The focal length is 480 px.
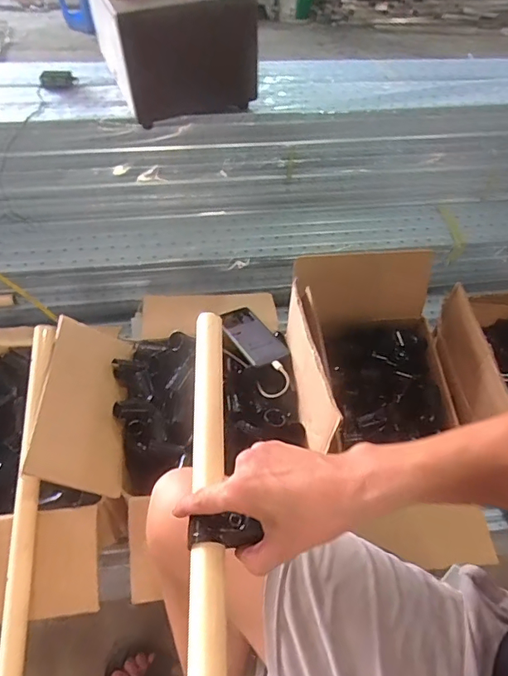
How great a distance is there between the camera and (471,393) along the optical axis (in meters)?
0.87

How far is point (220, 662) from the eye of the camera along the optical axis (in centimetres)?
34.1

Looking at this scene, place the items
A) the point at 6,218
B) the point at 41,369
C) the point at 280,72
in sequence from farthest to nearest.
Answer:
the point at 280,72
the point at 6,218
the point at 41,369

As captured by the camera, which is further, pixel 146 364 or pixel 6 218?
pixel 6 218

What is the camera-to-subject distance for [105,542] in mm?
750

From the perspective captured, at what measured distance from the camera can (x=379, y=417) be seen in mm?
866

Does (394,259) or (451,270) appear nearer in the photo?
(394,259)

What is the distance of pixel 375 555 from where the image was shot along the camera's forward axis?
1.512 feet

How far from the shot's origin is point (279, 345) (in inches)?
33.76

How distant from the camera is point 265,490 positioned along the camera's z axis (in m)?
0.34

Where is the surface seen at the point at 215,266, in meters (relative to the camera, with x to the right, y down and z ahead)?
(-0.092, -0.169, 1.140)

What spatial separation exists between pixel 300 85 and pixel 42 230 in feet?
2.27

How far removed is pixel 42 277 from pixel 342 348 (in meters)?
0.68

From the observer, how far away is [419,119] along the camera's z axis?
114.3 cm

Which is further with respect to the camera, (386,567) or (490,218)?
(490,218)

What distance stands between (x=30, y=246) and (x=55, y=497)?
650 millimetres

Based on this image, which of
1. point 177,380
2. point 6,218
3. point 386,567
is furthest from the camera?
point 6,218

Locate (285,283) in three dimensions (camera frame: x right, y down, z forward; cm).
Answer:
(7.9, -13.5, 121.0)

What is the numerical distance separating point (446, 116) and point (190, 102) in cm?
61.3

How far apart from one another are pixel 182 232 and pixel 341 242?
385 mm

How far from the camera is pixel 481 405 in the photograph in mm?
839

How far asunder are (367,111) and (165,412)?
0.81 meters

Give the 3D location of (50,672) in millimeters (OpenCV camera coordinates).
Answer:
(-325, 533, 775)
